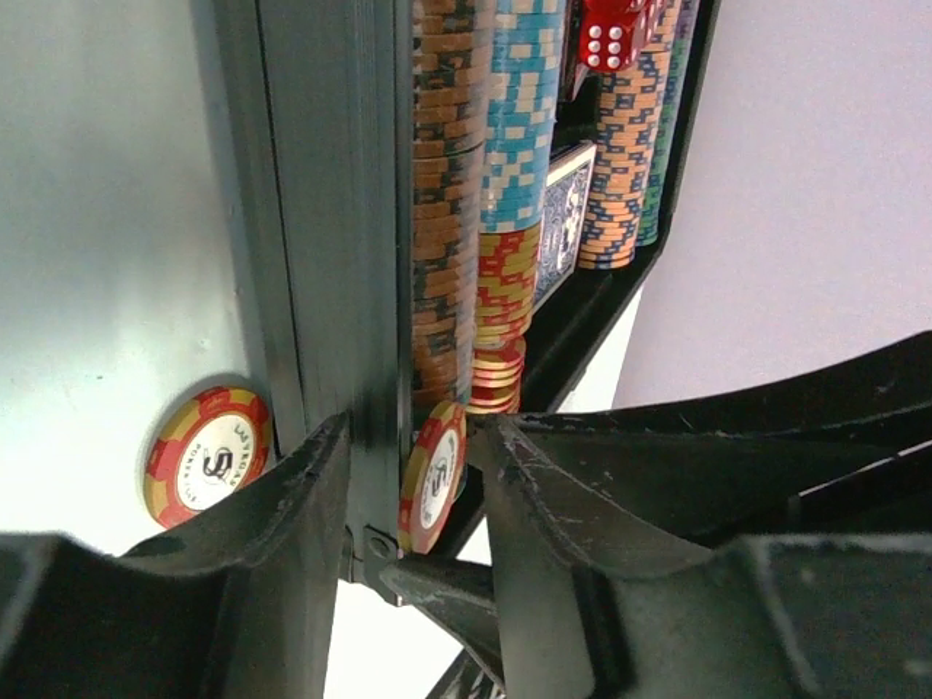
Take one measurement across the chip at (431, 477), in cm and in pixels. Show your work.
True size ≈ 3.9 cm
Opposite edges: (410, 551), (452, 404)
Size in pixels = √((452 − 410)² + (551 − 404)²) = 153 px
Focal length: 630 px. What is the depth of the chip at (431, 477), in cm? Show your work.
Distance = focal length × true size / size in pixels = 630 × 3.9 / 153 = 16.1 cm
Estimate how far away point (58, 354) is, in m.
0.118
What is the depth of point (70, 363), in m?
0.120
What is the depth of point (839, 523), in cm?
14.2
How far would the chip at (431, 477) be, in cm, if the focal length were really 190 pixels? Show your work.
Distance = focal length × true size / size in pixels = 190 × 3.9 / 153 = 4.8 cm
